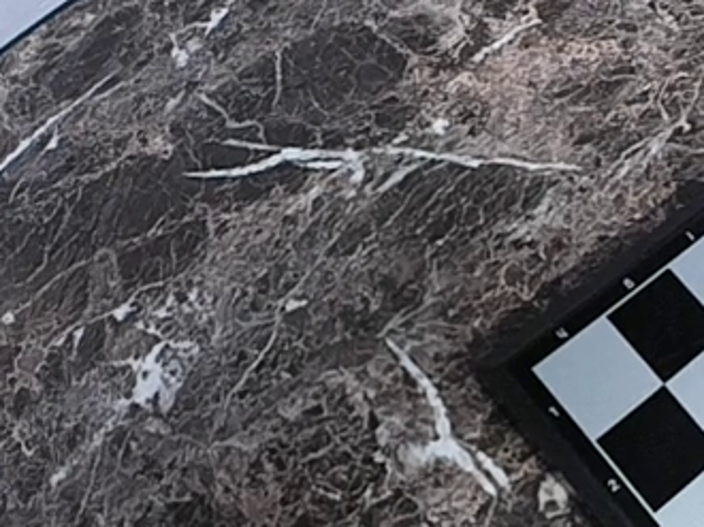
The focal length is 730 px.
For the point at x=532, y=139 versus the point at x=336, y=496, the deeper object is the point at x=532, y=139.
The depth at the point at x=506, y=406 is 253 mm.
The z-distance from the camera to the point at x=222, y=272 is 300 mm.
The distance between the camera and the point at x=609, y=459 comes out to 223 mm.
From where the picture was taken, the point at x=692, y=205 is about 258 mm away.
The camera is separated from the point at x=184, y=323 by 292 mm.
